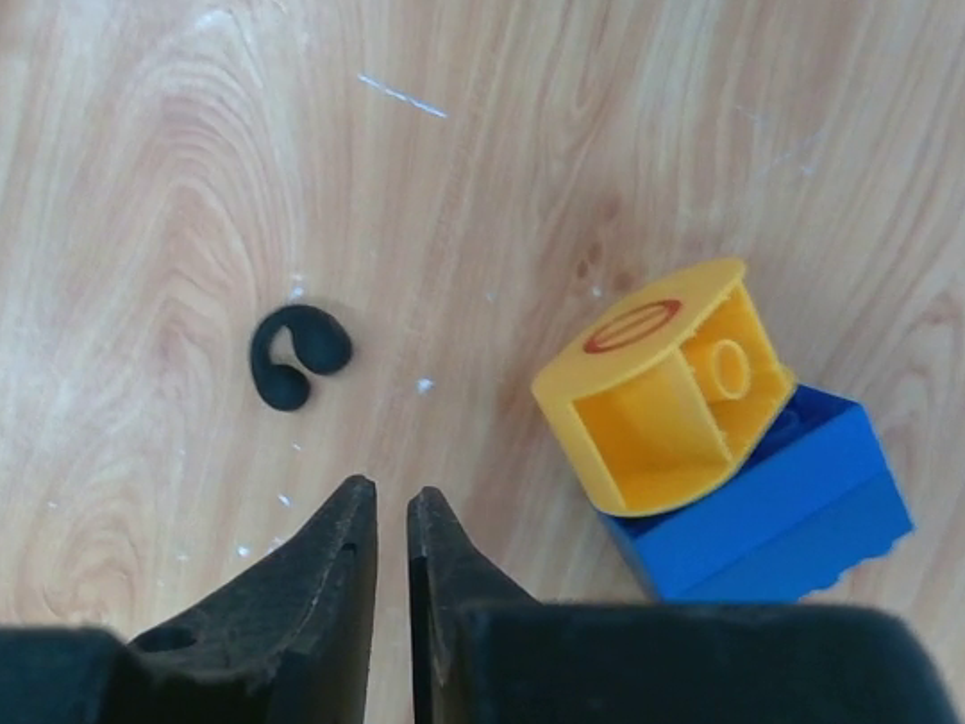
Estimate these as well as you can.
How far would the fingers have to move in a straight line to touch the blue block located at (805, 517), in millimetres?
Approx. 106 millimetres.
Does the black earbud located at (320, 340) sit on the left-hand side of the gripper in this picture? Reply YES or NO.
YES.
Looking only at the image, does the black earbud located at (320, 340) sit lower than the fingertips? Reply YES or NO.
NO.
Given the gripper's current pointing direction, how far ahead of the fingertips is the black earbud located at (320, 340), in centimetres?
Approx. 5.3 centimetres.
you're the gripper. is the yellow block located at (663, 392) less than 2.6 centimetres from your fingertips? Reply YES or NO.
NO.
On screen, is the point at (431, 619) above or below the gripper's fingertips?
Below.
